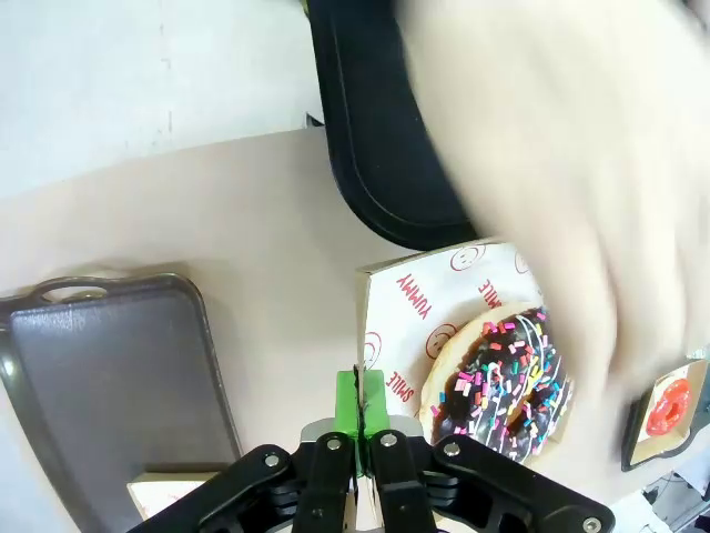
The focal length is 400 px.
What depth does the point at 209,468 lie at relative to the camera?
15.13 inches

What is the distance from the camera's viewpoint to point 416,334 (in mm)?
151

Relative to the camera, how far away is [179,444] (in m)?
0.376

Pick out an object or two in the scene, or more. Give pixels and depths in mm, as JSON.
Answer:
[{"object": "white paper liner", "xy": [417, 301], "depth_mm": 146}]

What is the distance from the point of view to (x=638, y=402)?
1.364 ft

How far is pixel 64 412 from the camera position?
355 millimetres

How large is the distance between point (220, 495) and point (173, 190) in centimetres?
30.6

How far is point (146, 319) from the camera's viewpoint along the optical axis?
13.60 inches

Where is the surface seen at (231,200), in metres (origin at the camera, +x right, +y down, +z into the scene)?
(-0.108, -0.063, 0.337)

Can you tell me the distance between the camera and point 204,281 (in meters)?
0.348

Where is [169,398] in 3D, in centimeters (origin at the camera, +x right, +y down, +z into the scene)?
(-18.7, 12.7, 36.3)

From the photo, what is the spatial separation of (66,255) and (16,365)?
16.2 centimetres

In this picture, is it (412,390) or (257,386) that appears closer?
(412,390)

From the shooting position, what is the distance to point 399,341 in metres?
0.149

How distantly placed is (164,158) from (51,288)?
0.552 feet

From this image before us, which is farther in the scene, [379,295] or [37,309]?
[37,309]

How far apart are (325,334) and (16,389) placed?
1.247 ft

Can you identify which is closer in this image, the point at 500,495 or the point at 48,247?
the point at 500,495
